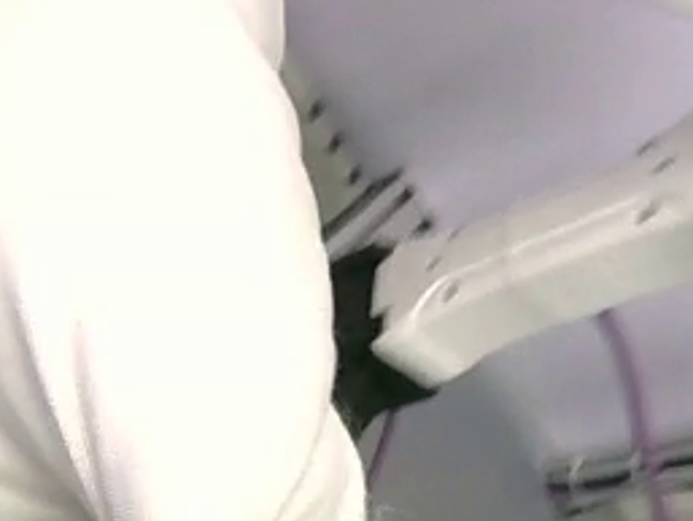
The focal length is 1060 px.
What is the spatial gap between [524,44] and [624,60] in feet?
0.232

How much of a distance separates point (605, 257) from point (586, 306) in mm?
33

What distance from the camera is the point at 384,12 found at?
835mm

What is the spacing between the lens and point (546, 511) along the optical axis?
896 millimetres

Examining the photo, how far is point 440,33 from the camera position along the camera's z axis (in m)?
0.823

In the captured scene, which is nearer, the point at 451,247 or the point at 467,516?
the point at 451,247

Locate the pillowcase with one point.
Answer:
[109, 174]

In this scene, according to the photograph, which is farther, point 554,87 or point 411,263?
point 554,87

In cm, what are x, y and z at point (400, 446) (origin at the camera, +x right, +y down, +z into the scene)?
(3.9, 13.7, 77.5)

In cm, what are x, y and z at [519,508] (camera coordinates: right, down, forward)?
(14.2, 20.4, 86.5)

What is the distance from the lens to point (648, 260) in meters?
0.462

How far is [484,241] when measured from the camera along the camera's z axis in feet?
1.665

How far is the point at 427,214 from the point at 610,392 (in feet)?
0.693

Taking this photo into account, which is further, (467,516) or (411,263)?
(467,516)

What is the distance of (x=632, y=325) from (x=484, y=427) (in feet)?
0.459

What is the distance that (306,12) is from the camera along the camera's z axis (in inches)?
33.98

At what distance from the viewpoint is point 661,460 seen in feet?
2.792

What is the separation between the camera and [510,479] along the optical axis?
87.0cm
